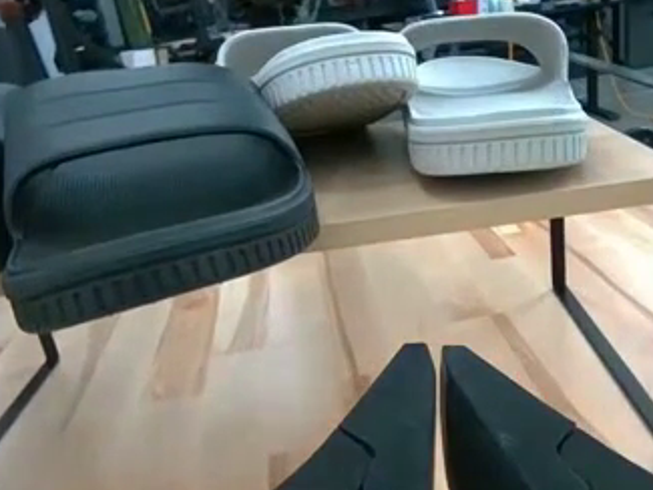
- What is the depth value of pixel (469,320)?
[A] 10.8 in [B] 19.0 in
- [B] 19.0 in
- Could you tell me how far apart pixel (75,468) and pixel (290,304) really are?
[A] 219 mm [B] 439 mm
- [A] 219 mm
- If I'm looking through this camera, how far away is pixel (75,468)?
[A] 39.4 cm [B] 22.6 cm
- [A] 39.4 cm
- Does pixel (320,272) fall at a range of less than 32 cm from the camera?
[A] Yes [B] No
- [B] No
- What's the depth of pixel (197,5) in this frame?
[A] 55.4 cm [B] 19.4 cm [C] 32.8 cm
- [A] 55.4 cm
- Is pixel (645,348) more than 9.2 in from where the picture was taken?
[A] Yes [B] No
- [A] Yes
